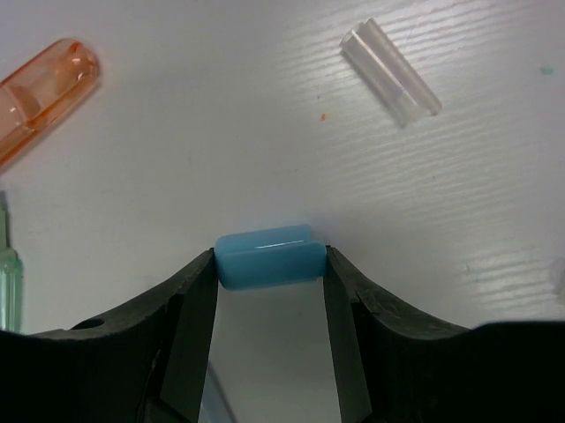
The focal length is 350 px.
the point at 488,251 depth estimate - 13.6 centimetres.
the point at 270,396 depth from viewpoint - 16.3 centimetres.
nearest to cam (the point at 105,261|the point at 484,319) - The point at 484,319.
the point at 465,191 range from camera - 13.5 centimetres.
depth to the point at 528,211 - 13.2 centimetres.
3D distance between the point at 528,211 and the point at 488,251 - 2.1 centimetres.
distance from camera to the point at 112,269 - 16.9 centimetres.
